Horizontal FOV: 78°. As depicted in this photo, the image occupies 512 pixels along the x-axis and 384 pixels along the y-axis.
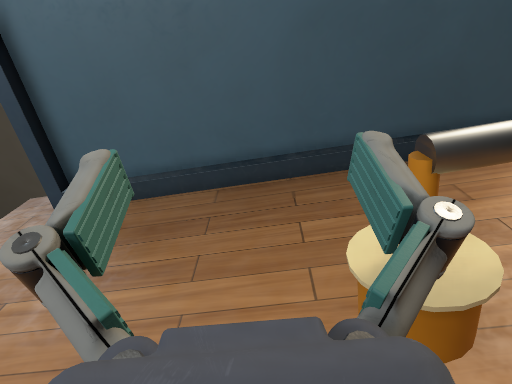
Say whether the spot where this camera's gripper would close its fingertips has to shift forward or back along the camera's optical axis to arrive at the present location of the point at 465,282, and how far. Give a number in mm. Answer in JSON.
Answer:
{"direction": "forward", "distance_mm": 123}

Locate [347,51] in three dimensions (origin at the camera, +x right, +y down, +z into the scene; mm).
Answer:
(245, -376, 842)

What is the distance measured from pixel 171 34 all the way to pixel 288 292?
0.713 metres

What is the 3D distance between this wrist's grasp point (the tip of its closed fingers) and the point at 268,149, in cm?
83.8

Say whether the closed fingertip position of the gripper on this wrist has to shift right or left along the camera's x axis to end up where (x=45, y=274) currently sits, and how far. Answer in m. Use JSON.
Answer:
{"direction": "left", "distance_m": 0.052}

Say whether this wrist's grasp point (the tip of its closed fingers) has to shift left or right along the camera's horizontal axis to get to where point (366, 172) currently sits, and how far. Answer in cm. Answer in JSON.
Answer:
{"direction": "right", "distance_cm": 4.9}

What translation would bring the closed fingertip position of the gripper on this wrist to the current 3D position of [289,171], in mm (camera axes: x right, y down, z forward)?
(107, -49, 805)

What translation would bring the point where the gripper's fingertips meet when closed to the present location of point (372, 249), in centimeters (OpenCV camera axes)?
(12.4, 7.0, 17.9)

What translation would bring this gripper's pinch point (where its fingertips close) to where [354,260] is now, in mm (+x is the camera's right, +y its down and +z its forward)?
(102, 79, 169)

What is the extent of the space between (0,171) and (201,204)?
259.4 centimetres

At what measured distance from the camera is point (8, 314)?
0.594 meters

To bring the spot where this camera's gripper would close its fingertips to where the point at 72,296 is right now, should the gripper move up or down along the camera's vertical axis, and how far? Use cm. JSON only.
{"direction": "down", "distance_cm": 3.8}

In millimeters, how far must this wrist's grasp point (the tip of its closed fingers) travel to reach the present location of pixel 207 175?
827

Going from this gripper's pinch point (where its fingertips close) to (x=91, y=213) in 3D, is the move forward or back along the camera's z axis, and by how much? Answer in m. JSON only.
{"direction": "back", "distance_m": 0.033}

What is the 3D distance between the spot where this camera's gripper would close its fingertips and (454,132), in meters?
0.198

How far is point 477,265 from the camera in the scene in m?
0.273

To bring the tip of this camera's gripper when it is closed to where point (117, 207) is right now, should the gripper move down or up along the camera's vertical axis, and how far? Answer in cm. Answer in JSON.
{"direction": "down", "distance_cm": 1.8}

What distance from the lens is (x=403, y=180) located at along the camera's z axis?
0.104 meters

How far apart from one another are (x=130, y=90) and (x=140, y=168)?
0.779ft

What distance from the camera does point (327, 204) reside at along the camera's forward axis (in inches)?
30.37
